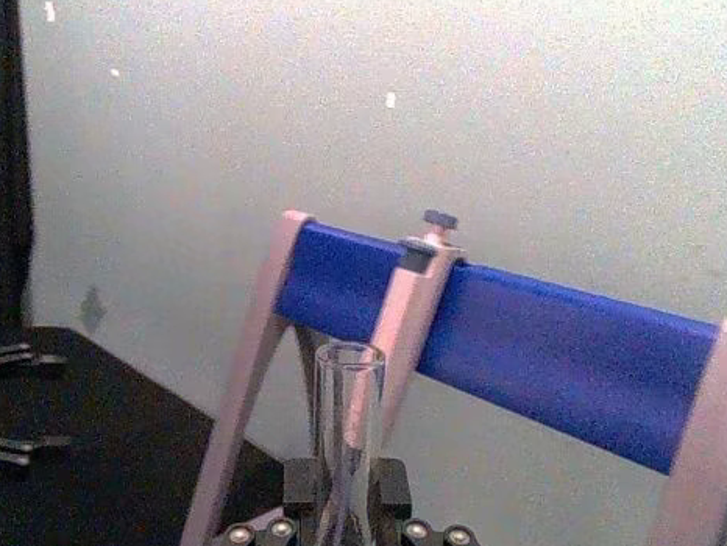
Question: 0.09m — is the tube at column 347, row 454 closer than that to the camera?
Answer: no

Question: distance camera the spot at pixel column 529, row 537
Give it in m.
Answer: approximately 0.456m

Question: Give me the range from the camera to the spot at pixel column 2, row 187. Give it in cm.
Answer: approximately 89.4cm

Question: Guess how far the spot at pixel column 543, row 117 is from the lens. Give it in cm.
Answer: approximately 41.9cm

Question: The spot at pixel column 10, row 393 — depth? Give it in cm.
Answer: approximately 67.2cm

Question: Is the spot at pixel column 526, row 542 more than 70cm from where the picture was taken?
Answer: no

